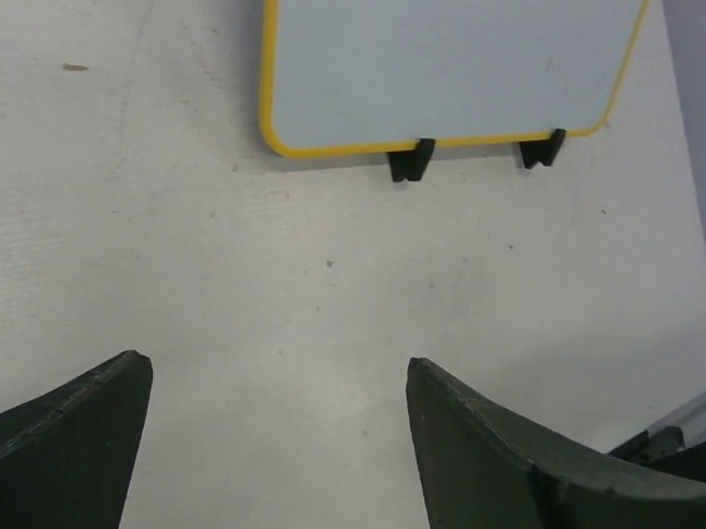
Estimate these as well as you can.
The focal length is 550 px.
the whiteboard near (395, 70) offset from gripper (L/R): 0.065 m to the right.
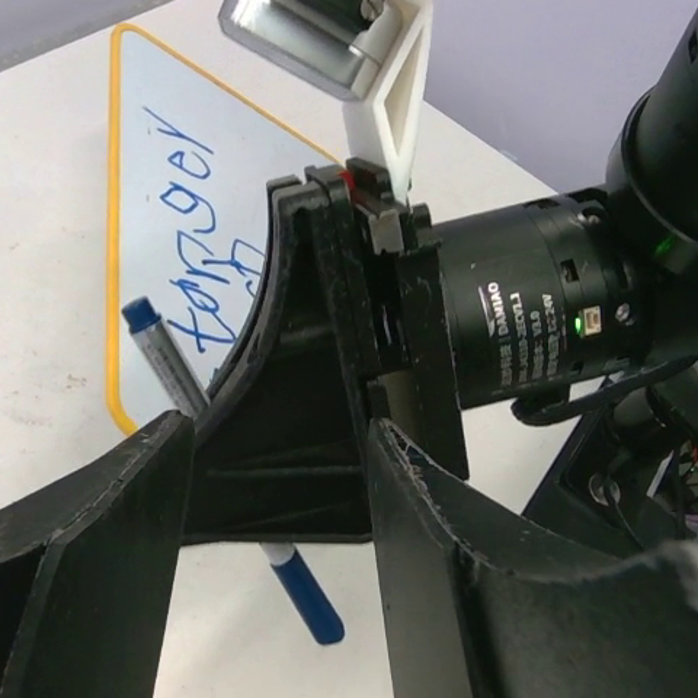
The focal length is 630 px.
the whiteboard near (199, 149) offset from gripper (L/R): 0.075 m to the left.
